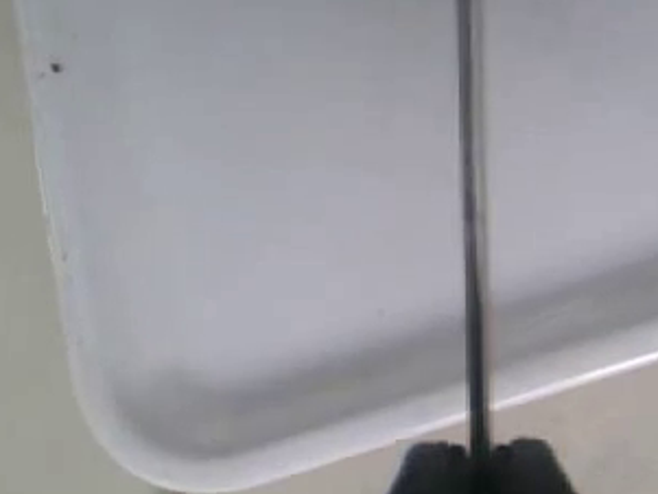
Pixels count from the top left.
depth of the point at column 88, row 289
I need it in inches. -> 8.9
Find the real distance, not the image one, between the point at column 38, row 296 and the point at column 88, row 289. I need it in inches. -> 0.5
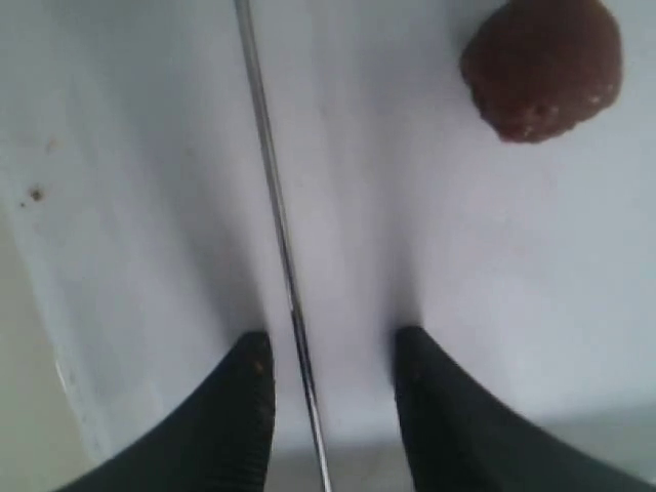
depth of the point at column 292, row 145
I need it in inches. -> 4.1
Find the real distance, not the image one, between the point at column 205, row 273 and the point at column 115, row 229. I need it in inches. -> 0.8
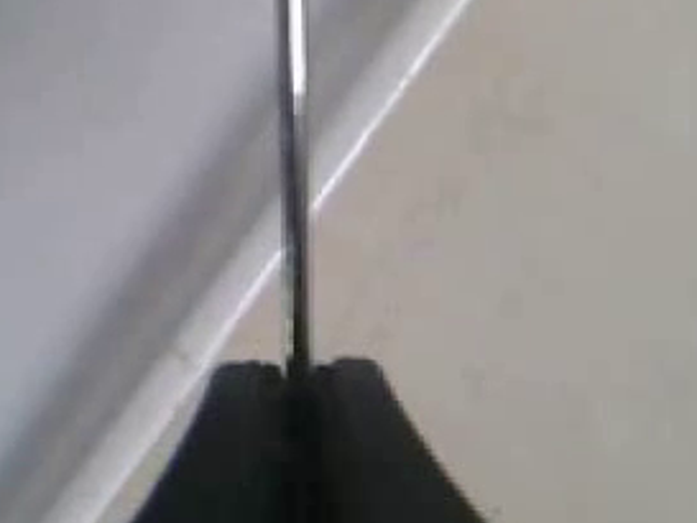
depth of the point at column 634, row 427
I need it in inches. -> 7.1
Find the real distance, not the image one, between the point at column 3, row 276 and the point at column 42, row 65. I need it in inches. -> 1.4
